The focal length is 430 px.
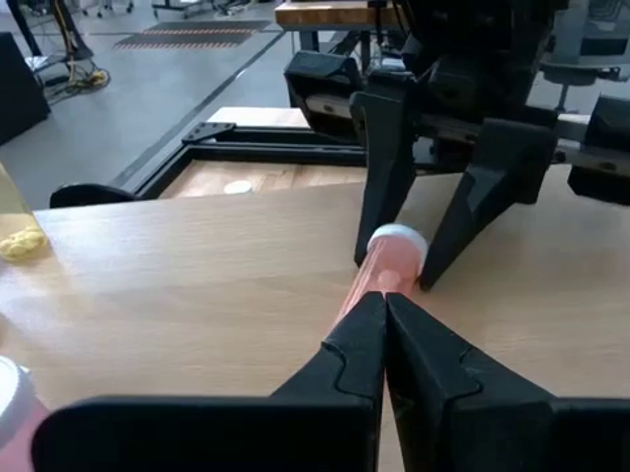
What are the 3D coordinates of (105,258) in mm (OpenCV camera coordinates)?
(-105, 12, 224)

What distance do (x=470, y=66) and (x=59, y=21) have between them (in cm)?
498.7

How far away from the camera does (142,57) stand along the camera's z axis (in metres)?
4.19

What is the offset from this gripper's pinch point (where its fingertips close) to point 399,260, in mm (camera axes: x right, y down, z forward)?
(16, -10, 66)

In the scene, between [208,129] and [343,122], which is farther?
[208,129]

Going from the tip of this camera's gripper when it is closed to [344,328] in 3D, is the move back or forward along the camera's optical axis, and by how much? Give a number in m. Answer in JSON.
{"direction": "back", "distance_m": 0.027}

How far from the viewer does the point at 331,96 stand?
0.23m

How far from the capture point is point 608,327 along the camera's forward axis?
5.91 inches

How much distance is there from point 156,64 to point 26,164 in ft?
5.74

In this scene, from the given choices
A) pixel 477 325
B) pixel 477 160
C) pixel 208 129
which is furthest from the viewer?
pixel 208 129

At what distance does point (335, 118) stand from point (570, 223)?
137 millimetres

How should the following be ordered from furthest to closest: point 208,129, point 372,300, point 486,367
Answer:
1. point 208,129
2. point 372,300
3. point 486,367

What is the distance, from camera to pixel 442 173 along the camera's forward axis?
0.812 feet

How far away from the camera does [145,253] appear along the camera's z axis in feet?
0.73

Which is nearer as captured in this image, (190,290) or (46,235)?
(190,290)

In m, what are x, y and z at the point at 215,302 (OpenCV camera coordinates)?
(-0.043, 0.029, 0.190)

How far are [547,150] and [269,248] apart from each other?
0.447 feet

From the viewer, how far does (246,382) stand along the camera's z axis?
0.15 metres

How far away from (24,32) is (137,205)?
4.80m

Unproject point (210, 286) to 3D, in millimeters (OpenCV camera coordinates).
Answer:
(-47, 23, 198)

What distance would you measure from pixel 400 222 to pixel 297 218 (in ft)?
0.18

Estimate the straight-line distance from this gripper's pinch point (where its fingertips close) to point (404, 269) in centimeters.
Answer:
6.7

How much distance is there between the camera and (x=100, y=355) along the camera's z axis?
0.18 meters

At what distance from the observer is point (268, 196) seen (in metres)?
0.25

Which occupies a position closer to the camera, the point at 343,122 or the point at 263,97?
the point at 343,122

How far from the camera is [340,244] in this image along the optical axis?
0.21m

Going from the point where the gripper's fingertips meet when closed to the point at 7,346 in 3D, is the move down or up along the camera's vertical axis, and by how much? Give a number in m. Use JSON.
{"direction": "down", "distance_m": 0.026}
